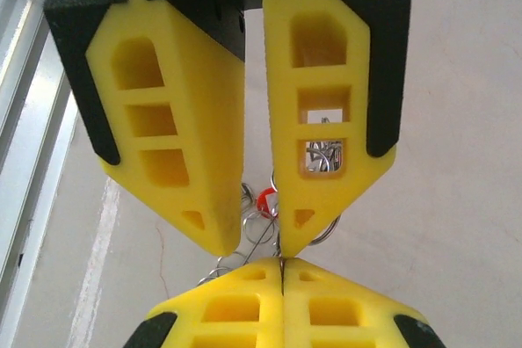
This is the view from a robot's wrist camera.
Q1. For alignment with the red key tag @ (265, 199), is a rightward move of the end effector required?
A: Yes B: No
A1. B

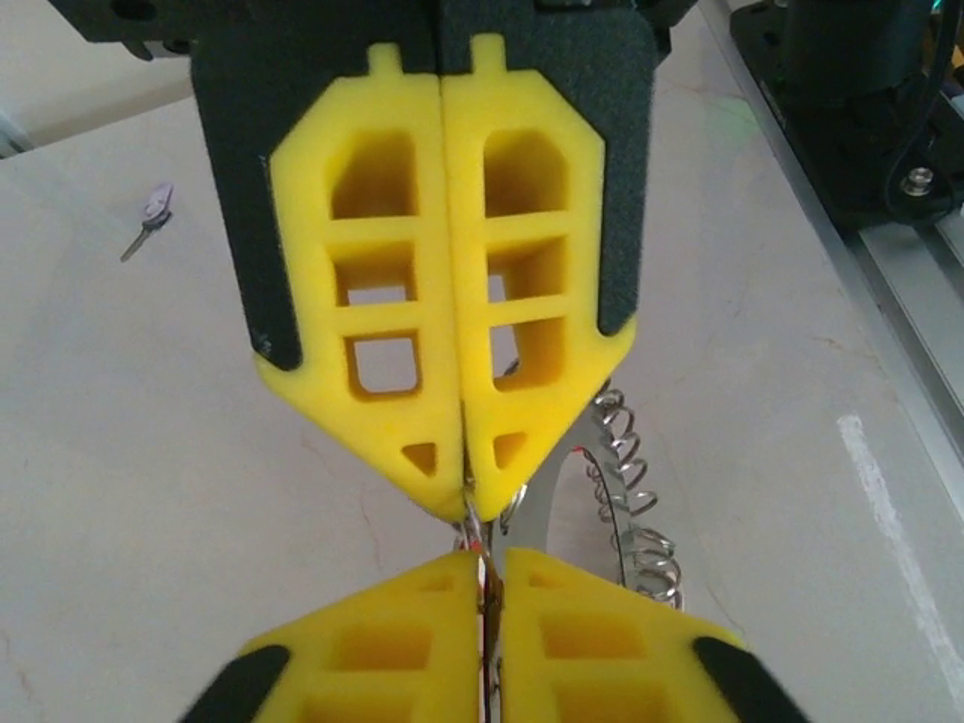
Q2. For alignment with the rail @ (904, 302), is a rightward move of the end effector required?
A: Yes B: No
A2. A

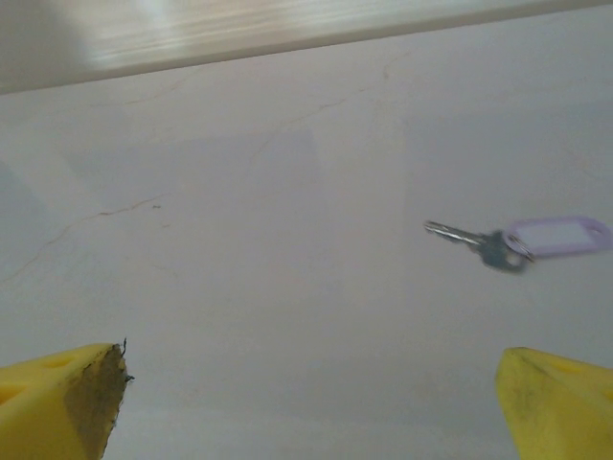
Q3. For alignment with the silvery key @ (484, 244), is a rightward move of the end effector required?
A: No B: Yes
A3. B

